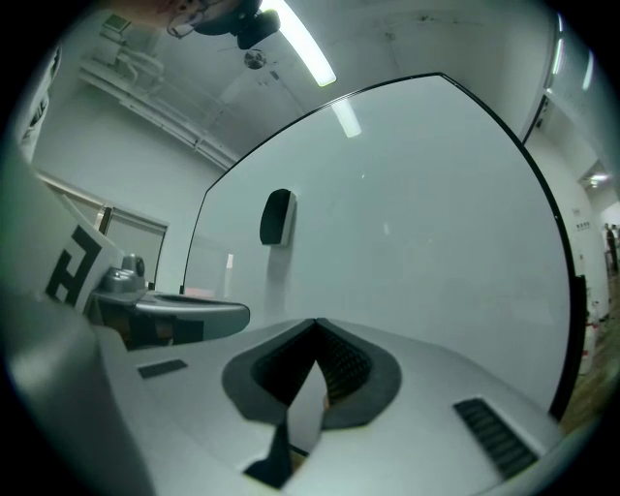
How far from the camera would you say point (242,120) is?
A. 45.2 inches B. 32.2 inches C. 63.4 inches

C

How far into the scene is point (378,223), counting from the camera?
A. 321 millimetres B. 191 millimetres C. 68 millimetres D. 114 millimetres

B

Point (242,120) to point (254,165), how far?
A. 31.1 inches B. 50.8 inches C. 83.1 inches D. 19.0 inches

C

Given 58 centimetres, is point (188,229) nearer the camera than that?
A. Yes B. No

B

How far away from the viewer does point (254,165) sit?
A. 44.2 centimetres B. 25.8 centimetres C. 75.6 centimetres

A

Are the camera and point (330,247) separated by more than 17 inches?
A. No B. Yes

A

